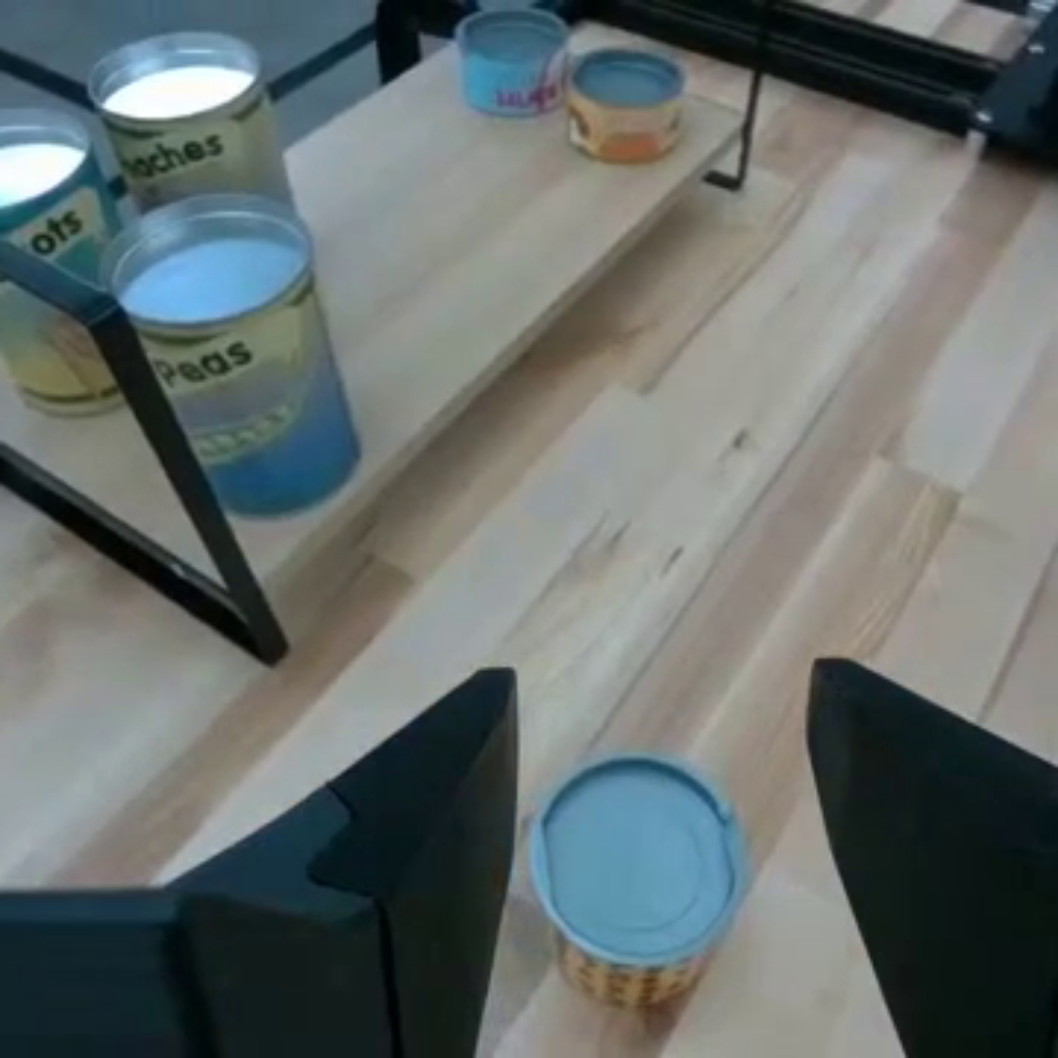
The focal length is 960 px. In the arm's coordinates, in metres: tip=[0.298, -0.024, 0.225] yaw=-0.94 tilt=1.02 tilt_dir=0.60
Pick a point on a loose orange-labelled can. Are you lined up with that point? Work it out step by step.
Loose orange-labelled can: at (636, 877)
Where the gripper would land, going straight down: below the image
Error right in the image ≈ 0.017 m
Error up in the image ≈ 0.043 m
Image right, in the arm's axes = (cos(yaw), sin(yaw)) = (cos(-0.94), sin(-0.94)) = (0.590, -0.808)
Image up, in the arm's axes = (-sin(yaw), cos(yaw)) = (0.808, 0.590)
Move = error right × image right + error up × image up = 0.017 × (0.590, -0.808) + 0.043 × (0.808, 0.590) = (0.045, 0.012) m
New position = tip + move = (0.298, -0.024) + (0.045, 0.012) = (0.343, -0.012) m
Length of the move = √(0.045² + 0.012²) = 0.047 m
Lined up (within 0.02 m)? 0.047 ≥ 0.02, so no
